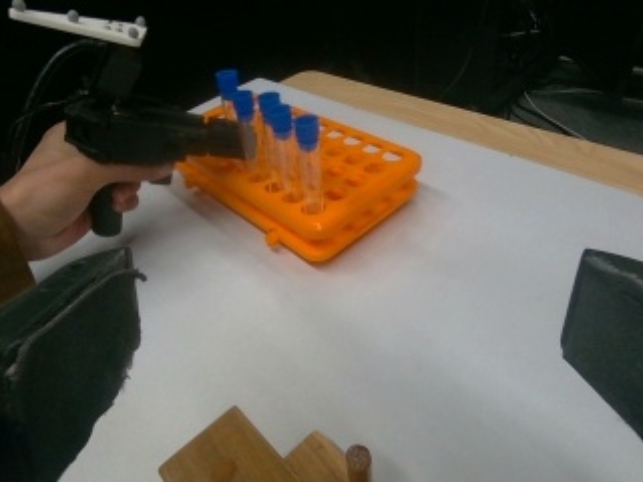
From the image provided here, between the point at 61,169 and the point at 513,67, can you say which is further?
the point at 513,67

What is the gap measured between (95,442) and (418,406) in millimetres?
191

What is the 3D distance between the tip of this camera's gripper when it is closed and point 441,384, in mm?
176

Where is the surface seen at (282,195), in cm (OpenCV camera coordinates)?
(-3.0, -3.5, 33.5)

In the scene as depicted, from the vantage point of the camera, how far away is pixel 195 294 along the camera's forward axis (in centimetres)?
33.3

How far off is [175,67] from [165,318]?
981 millimetres

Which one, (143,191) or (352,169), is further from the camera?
(143,191)

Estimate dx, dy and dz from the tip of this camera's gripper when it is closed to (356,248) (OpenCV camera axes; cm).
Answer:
(2.3, -0.1, 23.9)

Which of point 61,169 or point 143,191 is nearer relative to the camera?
point 61,169

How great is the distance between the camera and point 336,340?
0.29 m

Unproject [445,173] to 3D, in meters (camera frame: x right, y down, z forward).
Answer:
(0.115, -0.063, 0.414)

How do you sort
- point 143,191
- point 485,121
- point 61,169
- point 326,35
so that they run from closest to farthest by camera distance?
point 61,169, point 143,191, point 485,121, point 326,35

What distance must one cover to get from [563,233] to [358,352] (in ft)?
0.61

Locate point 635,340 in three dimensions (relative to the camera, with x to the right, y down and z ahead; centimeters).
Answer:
(5.2, 1.6, 7.3)

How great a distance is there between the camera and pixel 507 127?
1.649 ft

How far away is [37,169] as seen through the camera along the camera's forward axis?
29.5 centimetres

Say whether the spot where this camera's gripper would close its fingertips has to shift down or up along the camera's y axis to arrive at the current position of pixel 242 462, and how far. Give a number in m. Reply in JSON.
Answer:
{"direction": "down", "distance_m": 0.072}

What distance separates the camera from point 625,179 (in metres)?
0.41

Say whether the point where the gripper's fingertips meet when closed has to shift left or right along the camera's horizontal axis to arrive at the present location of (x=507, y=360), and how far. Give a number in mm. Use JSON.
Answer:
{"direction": "right", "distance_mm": 106}

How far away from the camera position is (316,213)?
314mm

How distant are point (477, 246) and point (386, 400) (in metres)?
0.15

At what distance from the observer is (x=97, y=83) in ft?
0.96

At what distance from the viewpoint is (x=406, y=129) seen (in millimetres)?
484

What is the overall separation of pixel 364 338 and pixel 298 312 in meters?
0.05

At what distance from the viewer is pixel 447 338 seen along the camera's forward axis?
280 mm

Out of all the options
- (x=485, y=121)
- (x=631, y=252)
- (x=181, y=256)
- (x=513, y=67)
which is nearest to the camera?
(x=631, y=252)

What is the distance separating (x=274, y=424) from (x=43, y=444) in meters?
0.20
